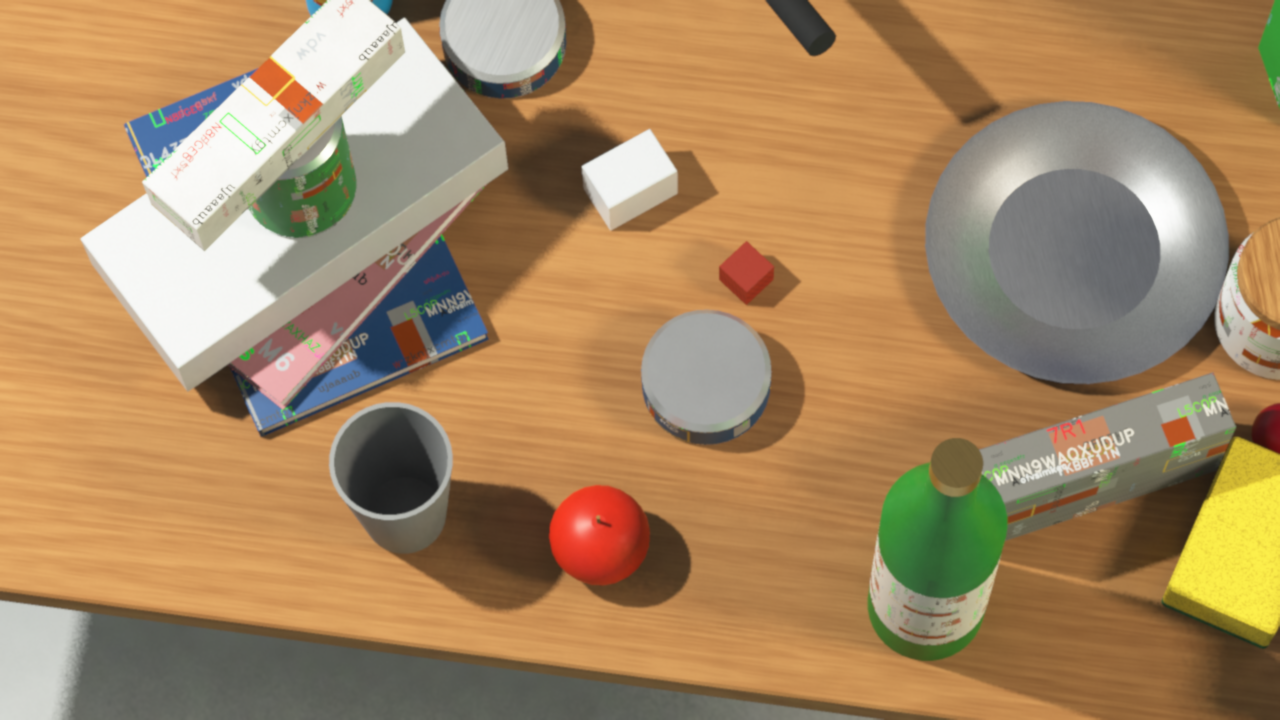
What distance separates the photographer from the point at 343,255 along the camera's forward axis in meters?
2.371

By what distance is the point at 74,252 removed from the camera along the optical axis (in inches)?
96.61

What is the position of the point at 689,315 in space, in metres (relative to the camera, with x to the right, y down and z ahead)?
(0.032, -0.029, 2.395)

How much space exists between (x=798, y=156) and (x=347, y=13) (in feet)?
1.195

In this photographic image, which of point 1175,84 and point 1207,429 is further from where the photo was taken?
point 1175,84

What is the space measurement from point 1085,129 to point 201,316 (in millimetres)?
605

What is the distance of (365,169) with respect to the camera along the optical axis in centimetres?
238.7

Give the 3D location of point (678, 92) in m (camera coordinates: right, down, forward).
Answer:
(0.026, -0.182, 2.486)

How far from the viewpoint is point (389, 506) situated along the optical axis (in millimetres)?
2387

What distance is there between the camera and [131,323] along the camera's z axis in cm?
243.6

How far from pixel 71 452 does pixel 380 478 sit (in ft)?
0.681

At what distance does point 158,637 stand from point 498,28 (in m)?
0.856

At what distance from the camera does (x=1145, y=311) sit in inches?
95.32

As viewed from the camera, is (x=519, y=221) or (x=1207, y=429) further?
(x=519, y=221)

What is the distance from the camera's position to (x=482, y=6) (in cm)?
247.1

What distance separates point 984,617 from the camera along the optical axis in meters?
2.361

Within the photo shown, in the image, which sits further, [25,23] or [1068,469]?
[25,23]
